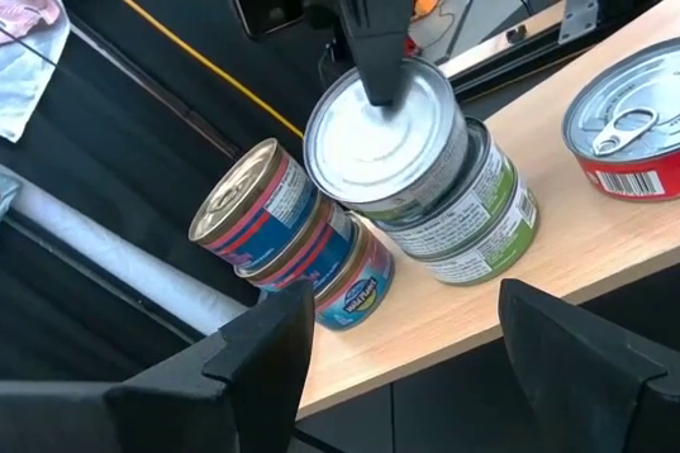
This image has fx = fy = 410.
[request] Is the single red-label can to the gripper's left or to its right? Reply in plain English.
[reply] Pretty sure it's right.
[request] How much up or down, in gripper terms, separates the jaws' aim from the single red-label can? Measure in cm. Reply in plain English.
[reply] 4.0 centimeters up.
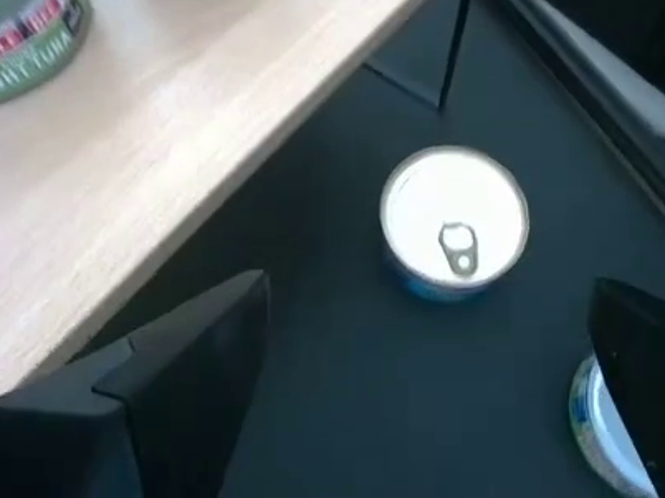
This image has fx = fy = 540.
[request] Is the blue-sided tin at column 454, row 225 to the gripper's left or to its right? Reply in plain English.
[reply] Pretty sure it's right.
